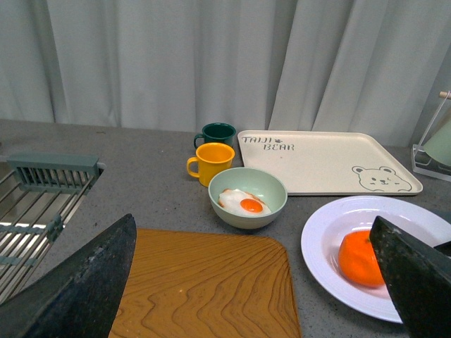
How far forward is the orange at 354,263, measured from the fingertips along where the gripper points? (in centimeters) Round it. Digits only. 19
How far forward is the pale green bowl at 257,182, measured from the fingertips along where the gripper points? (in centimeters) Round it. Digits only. 38
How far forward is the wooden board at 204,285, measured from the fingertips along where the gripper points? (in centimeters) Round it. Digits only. 17
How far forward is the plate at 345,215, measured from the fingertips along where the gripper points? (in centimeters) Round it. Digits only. 31
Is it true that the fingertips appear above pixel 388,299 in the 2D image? yep
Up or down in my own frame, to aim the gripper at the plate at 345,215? down
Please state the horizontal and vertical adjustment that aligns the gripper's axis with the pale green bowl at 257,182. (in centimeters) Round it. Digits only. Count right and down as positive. (5, 22)
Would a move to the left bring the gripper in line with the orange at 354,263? nope
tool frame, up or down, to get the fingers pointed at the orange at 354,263 down
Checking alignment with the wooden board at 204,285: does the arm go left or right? left
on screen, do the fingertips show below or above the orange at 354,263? above
